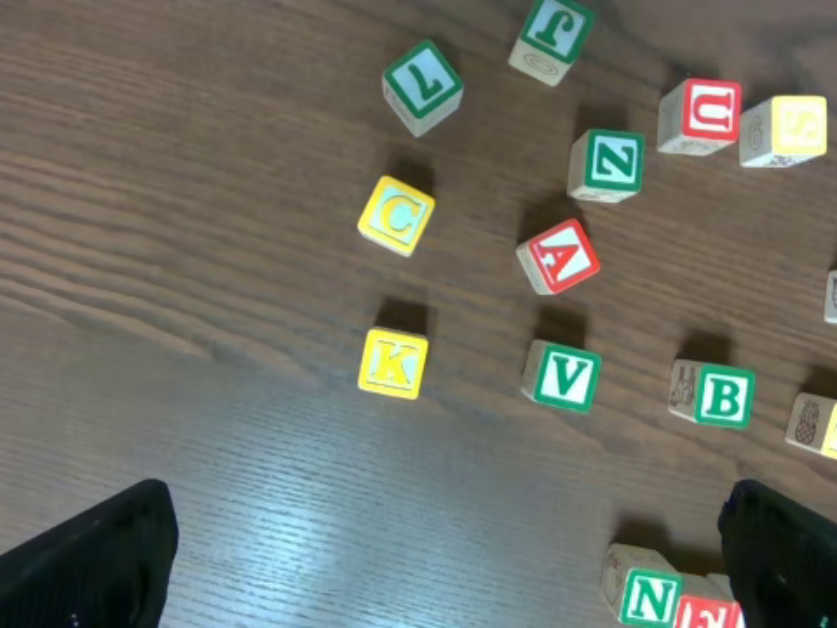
> Copying the photo's arrangement of the small wooden cube at pixel (x=785, y=121) and the yellow block at pixel (x=398, y=208) onto a shelf, which side would the small wooden cube at pixel (x=785, y=121) occupy, right or left?
right
> The arm nudges the red-lettered cube at pixel (x=701, y=105) directly toward the yellow block at pixel (x=398, y=208). In which image direction does the red-lettered cube at pixel (x=701, y=105) move, left or right?
left
